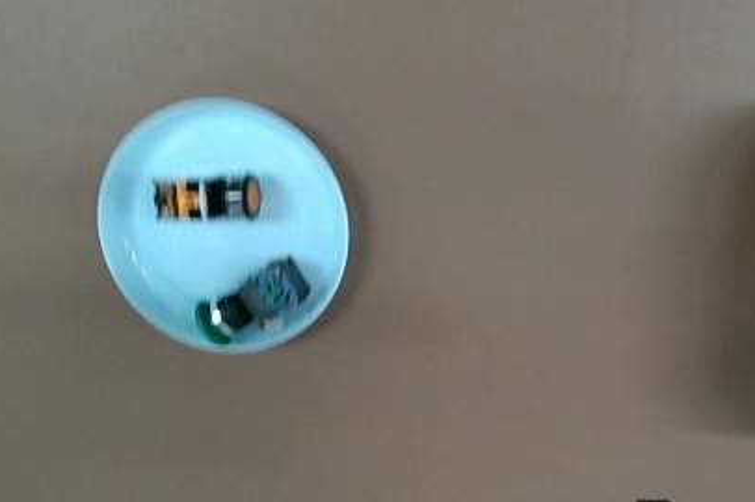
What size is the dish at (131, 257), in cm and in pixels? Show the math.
Real size ~ 18.6 cm
Opposite edges: (224, 99), (224, 352)
Size in the image = 352 - 99 = 253 px
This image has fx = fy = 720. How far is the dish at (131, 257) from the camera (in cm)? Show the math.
Distance from the camera = focal length * real size / size in the image = 720 * 18.6 / 253 = 52.9 cm
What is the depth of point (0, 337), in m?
0.571
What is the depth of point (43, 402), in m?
0.582
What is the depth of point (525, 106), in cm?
51.5
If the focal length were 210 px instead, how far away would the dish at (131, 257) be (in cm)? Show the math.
Distance from the camera = focal length * real size / size in the image = 210 * 18.6 / 253 = 15.4 cm
